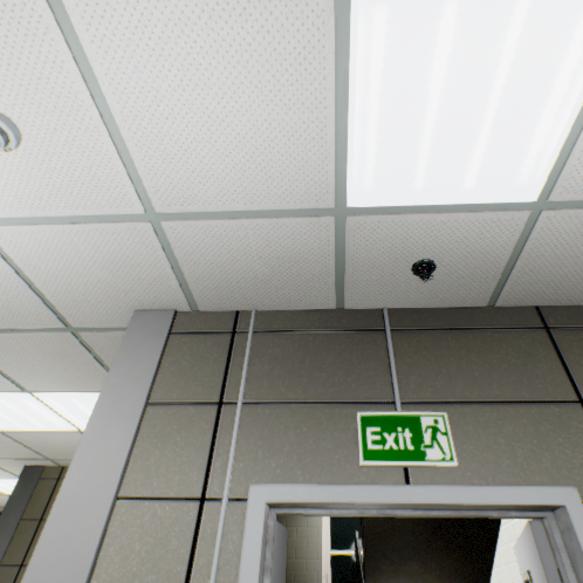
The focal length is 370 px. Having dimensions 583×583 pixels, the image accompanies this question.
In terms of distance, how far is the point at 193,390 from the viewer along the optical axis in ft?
7.35

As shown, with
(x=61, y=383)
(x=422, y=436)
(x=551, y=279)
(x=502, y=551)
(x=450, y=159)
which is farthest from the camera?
(x=502, y=551)

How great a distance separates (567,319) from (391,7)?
6.88ft

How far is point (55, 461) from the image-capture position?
18.0 feet

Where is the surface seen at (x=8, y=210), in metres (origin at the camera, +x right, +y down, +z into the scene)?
(-1.49, -0.43, 2.08)

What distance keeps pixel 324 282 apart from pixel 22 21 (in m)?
1.76

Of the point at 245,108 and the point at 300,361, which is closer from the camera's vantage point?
the point at 245,108

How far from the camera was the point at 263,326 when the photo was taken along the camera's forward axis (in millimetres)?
2507

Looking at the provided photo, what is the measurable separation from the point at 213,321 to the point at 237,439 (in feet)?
2.78

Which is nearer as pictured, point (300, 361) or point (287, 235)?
point (287, 235)

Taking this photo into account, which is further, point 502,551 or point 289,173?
point 502,551

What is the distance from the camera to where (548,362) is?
6.97 feet

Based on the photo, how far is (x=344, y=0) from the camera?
1310 millimetres

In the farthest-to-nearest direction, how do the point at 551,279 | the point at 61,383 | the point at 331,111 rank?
the point at 61,383
the point at 551,279
the point at 331,111

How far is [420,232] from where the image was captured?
6.60 feet

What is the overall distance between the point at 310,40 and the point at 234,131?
48 cm

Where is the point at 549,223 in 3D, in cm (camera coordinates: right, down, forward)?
(137, -36, 191)

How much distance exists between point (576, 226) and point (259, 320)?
1917mm

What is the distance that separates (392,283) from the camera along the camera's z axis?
2.33 metres

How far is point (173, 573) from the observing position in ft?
5.41

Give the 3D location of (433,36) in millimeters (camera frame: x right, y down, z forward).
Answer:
(520, -922, 1354)

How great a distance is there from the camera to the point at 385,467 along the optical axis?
184 cm

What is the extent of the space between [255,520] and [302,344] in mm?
1002
